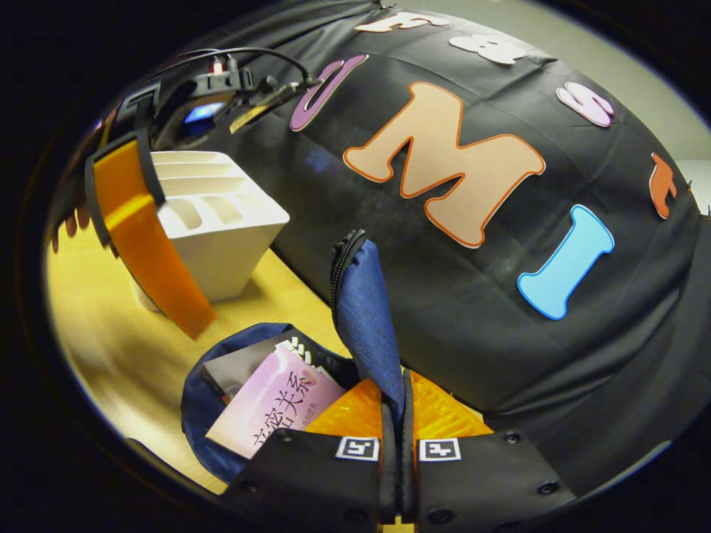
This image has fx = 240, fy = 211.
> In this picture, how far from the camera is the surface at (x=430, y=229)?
The distance between the lens and the surface at (x=430, y=229) is 18.6 inches.
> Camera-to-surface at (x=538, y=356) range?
From the viewpoint of this photo, the surface at (x=538, y=356) is 16.5 inches away.
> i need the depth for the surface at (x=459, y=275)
The range from the camera to the surface at (x=459, y=275) is 18.4 inches.
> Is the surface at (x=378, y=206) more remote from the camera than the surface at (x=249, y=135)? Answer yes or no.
no
